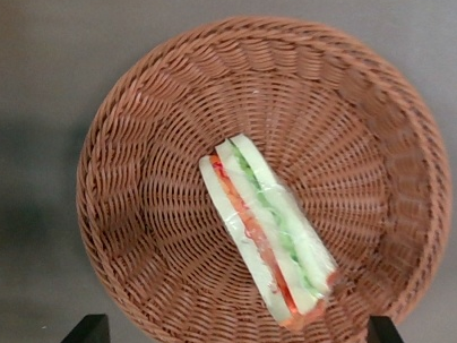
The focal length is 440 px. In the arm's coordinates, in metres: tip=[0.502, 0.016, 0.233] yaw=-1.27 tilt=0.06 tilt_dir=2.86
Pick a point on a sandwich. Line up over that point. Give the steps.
Sandwich: at (268, 229)
Spot straight below the gripper: (263, 206)
Gap right in the image ≈ 0.003 m
Gap up in the image ≈ -0.013 m
Image right, in the arm's axes = (cos(yaw), sin(yaw)) = (cos(-1.27), sin(-1.27)) = (0.296, -0.955)
Image up, in the arm's axes = (-sin(yaw), cos(yaw)) = (0.955, 0.296)
Move = gap right × image right + gap up × image up = 0.003 × (0.296, -0.955) + (-0.013) × (0.955, 0.296) = (-0.012, -0.007) m
Target = tip + move = (0.502, 0.016) + (-0.012, -0.007) = (0.490, 0.009) m
Distance to move = √((-0.012)² + (-0.007)²) = 0.014 m
Already lined up (within 0.02 m)? 0.014 < 0.02, so yes
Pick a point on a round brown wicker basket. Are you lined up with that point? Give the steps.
Round brown wicker basket: at (137, 186)
Spot straight below the gripper: (263, 206)
Gap right in the image ≈ -0.114 m
Gap up in the image ≈ 0.000 m
Image right, in the arm's axes = (cos(yaw), sin(yaw)) = (cos(-1.27), sin(-1.27)) = (0.296, -0.955)
Image up, in the arm's axes = (-sin(yaw), cos(yaw)) = (0.955, 0.296)
Move = gap right × image right + gap up × image up = -0.114 × (0.296, -0.955) + 0.000 × (0.955, 0.296) = (-0.034, 0.109) m
Target = tip + move = (0.502, 0.016) + (-0.034, 0.109) = (0.468, 0.125) m
Distance to move = √((-0.034)² + 0.109²) = 0.114 m
Lined up (within 0.02 m)? 0.114 ≥ 0.02, so no
